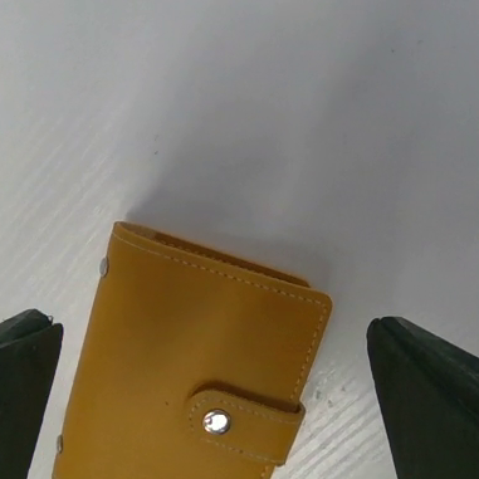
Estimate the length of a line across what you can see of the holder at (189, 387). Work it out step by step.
Actual size ≈ 8.0 cm
Edge pixels: (81, 355), (300, 423)
Size in pixels = √((300 − 81)² + (423 − 355)²) = 229 px
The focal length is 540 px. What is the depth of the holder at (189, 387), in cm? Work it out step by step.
Distance from the camera = focal length × actual size / size in pixels = 540 × 8.0 / 229 = 18.9 cm
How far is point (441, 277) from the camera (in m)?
0.187
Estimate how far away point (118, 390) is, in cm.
19.2
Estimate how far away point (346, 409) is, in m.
0.200
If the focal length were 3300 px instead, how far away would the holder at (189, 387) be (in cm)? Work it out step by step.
Distance from the camera = focal length × actual size / size in pixels = 3300 × 8.0 / 229 = 115.3 cm
